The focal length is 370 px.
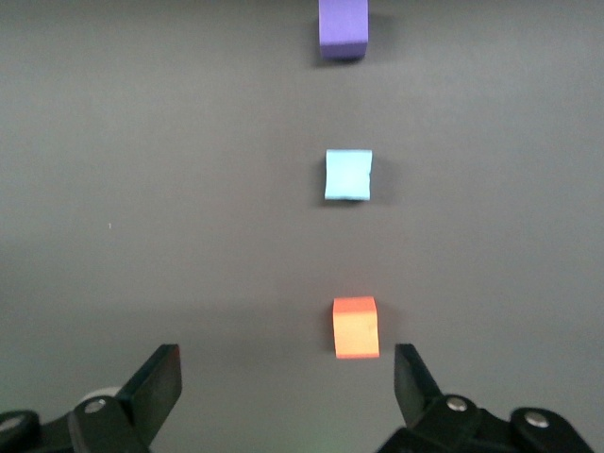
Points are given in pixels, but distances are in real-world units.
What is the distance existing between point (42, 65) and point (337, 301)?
1.918 ft

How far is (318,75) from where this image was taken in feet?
1.714

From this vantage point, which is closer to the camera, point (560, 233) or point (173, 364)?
point (173, 364)

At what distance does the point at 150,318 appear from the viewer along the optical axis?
60.1 cm

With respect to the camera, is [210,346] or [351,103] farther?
[210,346]

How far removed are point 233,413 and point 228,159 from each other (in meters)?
0.420

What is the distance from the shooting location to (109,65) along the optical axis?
552 millimetres

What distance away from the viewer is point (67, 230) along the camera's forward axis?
1.953 feet

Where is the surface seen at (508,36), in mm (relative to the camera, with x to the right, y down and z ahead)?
(276, -260, 490)

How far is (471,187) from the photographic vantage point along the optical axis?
1.711ft

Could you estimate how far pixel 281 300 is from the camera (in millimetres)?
573

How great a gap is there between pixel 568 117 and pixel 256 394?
24.48 inches

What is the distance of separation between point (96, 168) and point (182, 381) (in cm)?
37.6

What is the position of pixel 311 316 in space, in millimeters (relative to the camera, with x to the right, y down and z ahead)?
(12, 139, 572)

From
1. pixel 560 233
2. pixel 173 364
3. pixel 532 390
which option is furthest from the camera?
pixel 532 390

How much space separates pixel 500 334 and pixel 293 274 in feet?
1.068

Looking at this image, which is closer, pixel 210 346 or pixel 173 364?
pixel 173 364

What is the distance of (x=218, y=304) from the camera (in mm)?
585

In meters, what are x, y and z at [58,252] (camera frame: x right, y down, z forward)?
(-0.410, 0.041, 0.602)

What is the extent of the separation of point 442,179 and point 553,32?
238 millimetres

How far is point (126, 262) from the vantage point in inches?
23.30

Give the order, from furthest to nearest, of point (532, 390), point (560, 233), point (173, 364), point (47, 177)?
point (47, 177), point (532, 390), point (560, 233), point (173, 364)

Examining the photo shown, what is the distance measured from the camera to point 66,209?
59.0 centimetres
